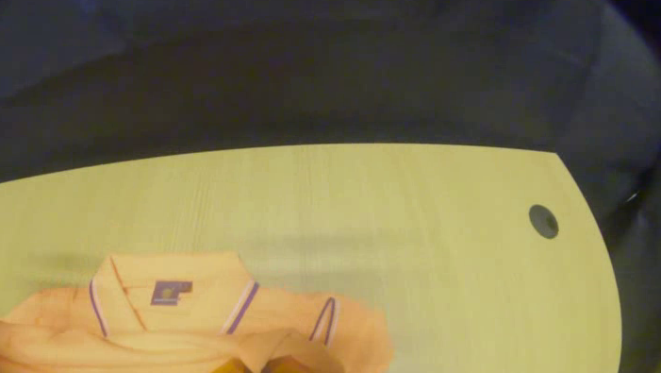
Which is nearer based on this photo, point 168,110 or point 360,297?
point 360,297

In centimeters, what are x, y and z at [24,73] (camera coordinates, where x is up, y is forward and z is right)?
(22.0, 23.8, -40.9)

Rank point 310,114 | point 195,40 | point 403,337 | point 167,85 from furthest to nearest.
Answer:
point 310,114
point 167,85
point 195,40
point 403,337

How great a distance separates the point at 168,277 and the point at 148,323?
62mm

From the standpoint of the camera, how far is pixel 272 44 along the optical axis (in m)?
0.322

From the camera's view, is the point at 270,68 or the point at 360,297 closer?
the point at 360,297

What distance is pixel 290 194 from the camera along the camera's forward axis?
0.385m

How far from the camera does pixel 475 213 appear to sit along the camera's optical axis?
38.3 centimetres

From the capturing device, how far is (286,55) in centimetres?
33.6

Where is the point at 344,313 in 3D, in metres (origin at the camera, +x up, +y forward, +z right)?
(-0.131, 0.259, 0.018)

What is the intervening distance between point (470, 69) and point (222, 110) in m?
0.358

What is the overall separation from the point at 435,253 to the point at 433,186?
0.119 meters

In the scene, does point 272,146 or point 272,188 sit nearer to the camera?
point 272,188

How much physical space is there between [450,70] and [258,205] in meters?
0.338

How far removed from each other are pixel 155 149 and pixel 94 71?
0.175 metres

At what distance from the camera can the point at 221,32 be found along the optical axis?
29.5 centimetres

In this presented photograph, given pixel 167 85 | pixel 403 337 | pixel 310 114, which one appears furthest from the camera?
pixel 310 114

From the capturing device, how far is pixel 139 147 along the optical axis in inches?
15.83

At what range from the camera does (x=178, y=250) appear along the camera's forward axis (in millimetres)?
309

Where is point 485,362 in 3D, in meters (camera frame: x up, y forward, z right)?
(-0.189, 0.236, 0.177)

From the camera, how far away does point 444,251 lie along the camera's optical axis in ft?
1.102

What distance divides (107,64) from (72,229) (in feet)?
0.895

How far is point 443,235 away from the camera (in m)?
0.352
